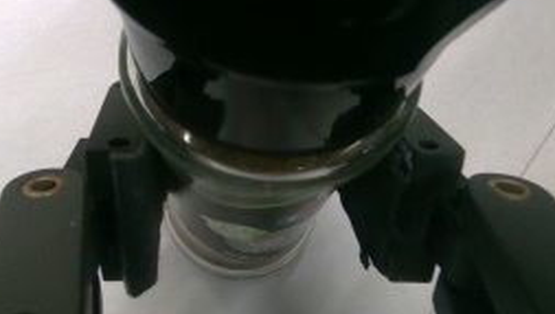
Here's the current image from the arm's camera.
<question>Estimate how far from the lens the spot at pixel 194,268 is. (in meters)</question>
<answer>~0.129 metres</answer>
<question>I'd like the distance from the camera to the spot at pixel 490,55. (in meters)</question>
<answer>~0.170 metres</answer>
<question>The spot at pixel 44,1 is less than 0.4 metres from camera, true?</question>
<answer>Yes</answer>
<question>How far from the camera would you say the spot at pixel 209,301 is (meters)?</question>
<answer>~0.127 metres</answer>
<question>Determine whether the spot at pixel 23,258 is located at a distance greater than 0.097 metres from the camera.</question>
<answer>No</answer>
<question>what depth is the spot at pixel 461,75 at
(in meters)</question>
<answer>~0.165 metres</answer>
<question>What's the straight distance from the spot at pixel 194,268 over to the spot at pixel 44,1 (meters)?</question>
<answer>~0.107 metres</answer>
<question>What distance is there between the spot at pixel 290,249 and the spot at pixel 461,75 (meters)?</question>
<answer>~0.093 metres</answer>
